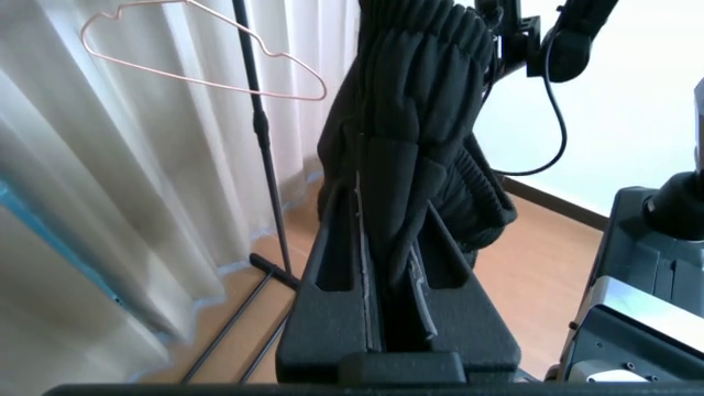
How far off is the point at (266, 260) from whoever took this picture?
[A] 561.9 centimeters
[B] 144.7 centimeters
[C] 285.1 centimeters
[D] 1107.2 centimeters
[B]
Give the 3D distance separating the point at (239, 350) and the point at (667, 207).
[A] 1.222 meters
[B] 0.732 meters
[A]
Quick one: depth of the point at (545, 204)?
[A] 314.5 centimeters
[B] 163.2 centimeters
[B]
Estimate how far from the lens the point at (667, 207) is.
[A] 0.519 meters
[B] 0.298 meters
[A]
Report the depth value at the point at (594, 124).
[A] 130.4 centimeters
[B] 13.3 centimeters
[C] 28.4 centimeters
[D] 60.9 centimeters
[A]
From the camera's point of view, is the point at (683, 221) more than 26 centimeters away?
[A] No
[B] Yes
[B]
